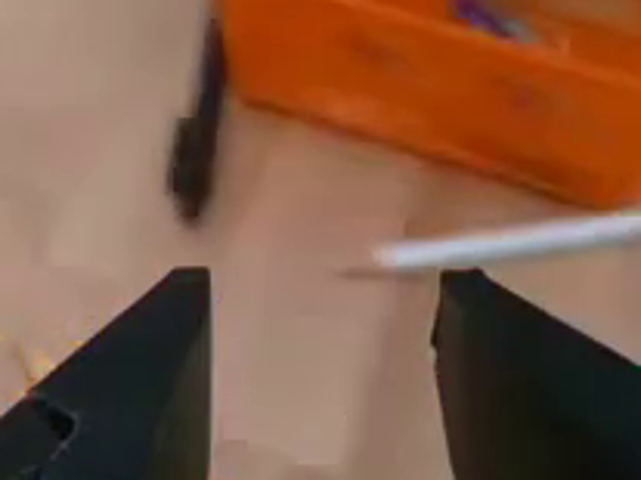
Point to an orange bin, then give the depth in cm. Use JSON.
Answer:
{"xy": [478, 38], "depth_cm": 26.5}

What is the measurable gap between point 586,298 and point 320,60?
100 millimetres

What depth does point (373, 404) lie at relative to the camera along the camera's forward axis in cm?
25.3

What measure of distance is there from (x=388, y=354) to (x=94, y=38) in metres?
0.15

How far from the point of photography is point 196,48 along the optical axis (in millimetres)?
334

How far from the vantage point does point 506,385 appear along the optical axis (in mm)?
88

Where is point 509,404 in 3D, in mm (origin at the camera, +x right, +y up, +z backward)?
(16, -14, -88)

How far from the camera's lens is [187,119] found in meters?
0.30

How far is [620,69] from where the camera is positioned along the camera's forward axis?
35.5 cm

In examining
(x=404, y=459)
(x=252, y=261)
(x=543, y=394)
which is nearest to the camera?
(x=543, y=394)

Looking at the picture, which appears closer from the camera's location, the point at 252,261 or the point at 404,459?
the point at 404,459

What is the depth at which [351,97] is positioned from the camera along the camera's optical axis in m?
0.30

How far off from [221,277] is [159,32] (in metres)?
0.11

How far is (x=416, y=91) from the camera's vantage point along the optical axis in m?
0.29

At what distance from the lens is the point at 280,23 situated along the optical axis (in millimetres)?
282

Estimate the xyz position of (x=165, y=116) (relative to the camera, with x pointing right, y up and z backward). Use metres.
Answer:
(-0.049, 0.039, -0.310)

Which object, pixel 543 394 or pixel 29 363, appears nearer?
pixel 543 394

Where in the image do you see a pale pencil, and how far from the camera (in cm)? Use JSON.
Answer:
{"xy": [617, 221], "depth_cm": 30.1}

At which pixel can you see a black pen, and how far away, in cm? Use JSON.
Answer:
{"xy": [196, 147], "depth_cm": 29.4}
